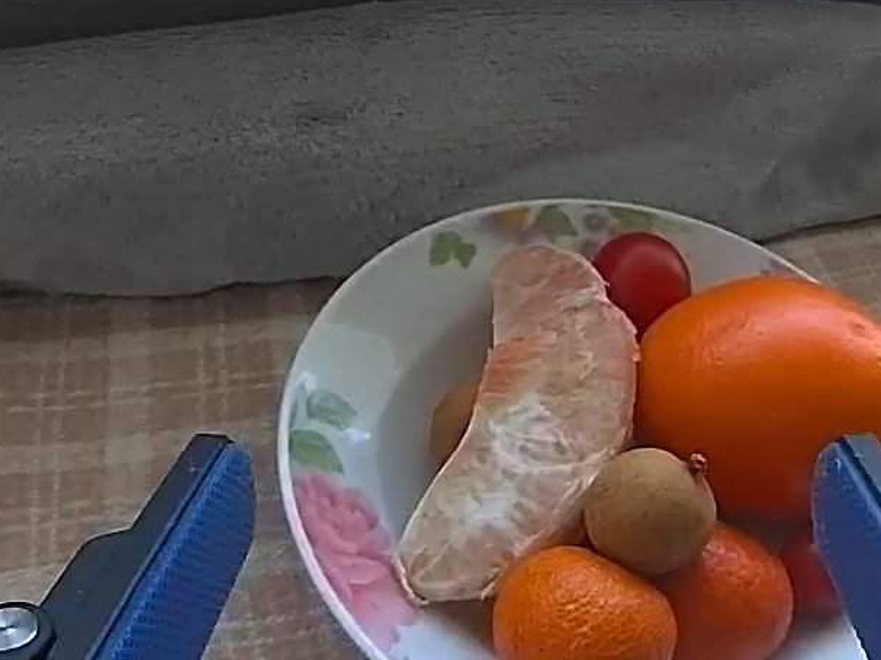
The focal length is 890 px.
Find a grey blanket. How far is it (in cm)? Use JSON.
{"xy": [257, 157], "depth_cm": 23.7}
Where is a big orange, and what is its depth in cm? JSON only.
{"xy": [756, 373], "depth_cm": 20.2}
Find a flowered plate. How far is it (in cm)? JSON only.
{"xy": [394, 341], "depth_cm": 23.6}
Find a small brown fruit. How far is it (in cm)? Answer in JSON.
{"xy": [643, 504], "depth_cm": 16.9}
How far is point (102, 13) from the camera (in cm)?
24.1
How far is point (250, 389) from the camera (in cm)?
24.2
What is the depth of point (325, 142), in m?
0.245
